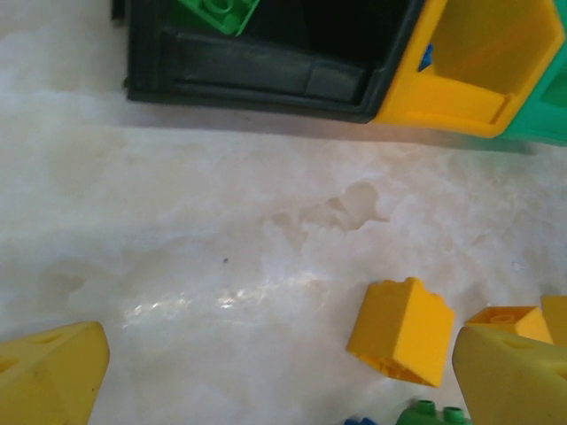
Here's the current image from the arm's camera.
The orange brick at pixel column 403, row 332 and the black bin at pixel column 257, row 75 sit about 12.8 centimeters from each other.
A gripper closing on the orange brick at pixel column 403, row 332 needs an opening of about 4.4 centimeters.
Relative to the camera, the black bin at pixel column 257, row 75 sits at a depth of 14.2 centimeters.
